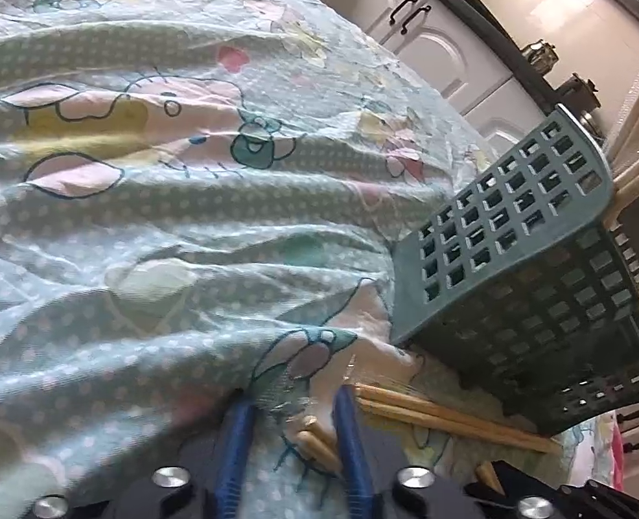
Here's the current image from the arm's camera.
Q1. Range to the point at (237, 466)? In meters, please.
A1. It's about 0.085m away.

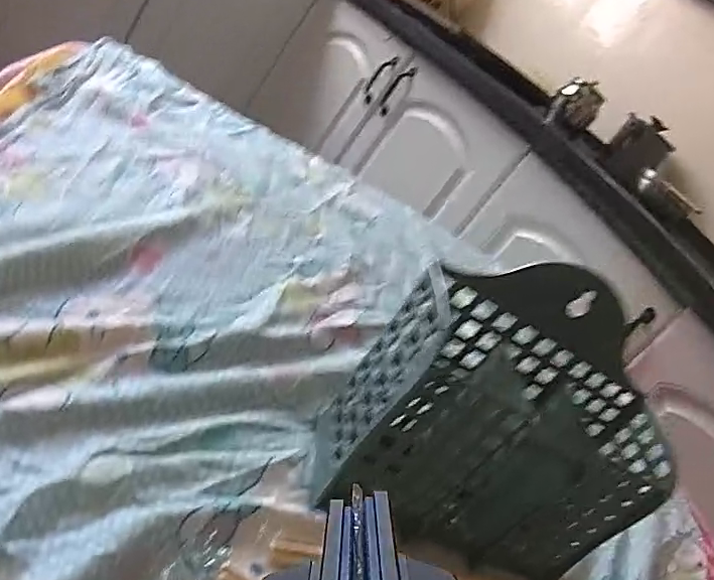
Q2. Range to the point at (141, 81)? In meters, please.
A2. It's about 0.575m away.

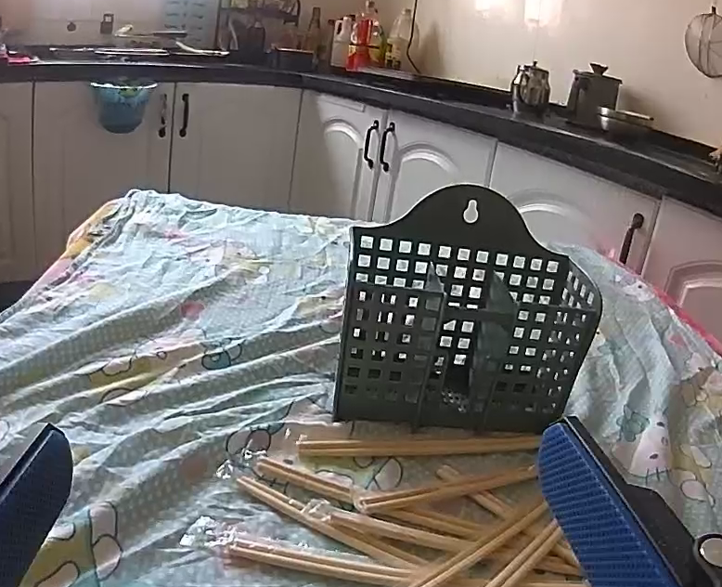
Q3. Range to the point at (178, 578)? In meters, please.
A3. It's about 0.248m away.

